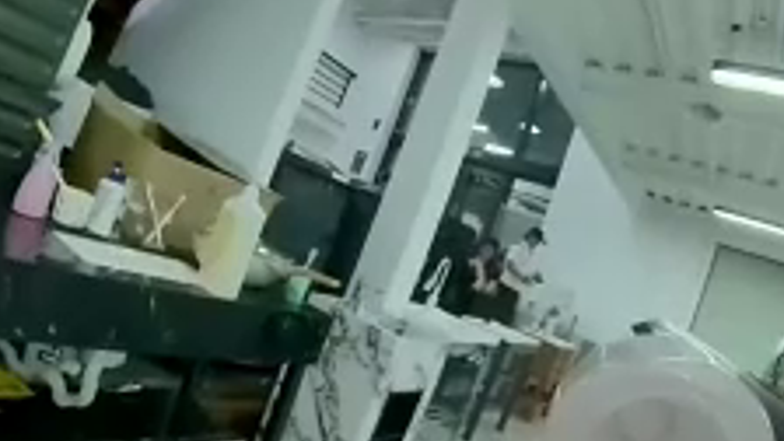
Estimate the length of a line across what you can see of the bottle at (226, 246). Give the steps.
Real size ~ 26.4 cm
Edge pixels: (210, 290), (250, 185)
Size in pixels = sqrt((250 - 210)**2 + (290 - 185)**2) = 112 px
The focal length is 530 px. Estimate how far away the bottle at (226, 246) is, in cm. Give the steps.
Depth = focal length * real size / size in pixels = 530 * 26.4 / 112 = 124.9 cm
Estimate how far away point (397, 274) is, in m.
2.618
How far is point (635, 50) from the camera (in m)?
3.400
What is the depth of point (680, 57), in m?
3.192
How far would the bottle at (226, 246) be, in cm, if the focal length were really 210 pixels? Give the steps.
Depth = focal length * real size / size in pixels = 210 * 26.4 / 112 = 49.5 cm
